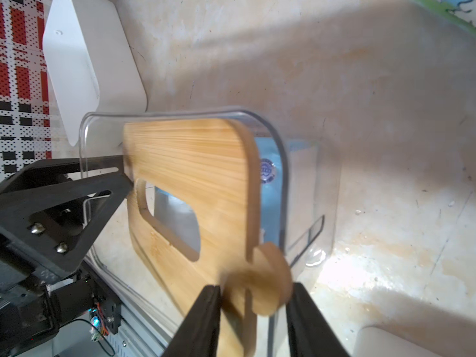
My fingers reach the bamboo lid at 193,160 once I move 2.9 cm to the left, 4.7 cm up and 3.5 cm forward.
